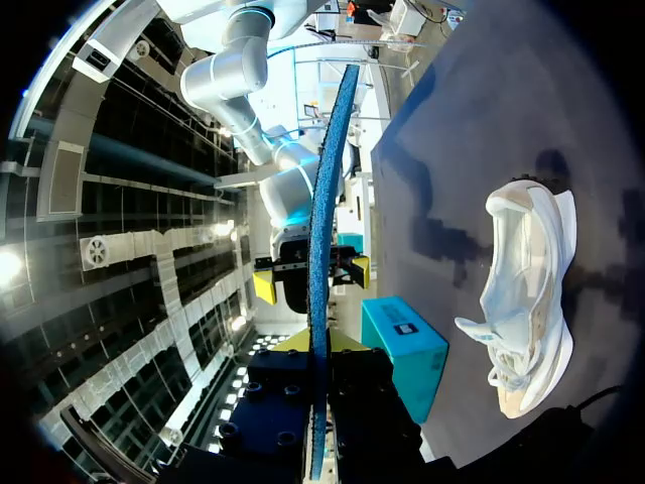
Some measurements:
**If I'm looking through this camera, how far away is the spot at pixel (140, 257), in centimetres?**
383.6 cm.

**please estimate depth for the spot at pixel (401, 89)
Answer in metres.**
1.845 m.

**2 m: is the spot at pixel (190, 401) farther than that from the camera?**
Yes.

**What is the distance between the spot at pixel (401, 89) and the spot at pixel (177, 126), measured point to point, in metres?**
5.954 m.

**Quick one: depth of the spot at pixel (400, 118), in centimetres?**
56.2 cm.

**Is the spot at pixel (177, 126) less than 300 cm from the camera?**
No.

